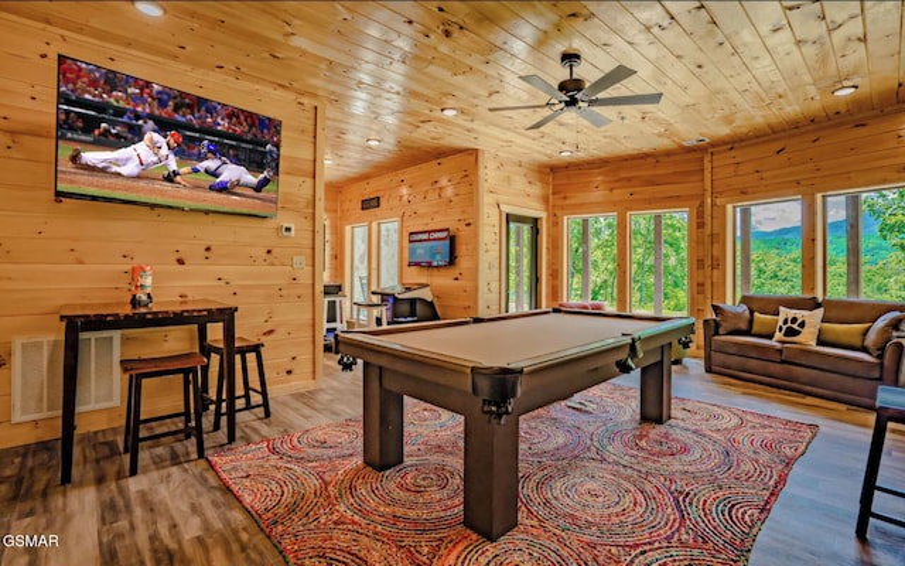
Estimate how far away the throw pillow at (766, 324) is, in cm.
464.5
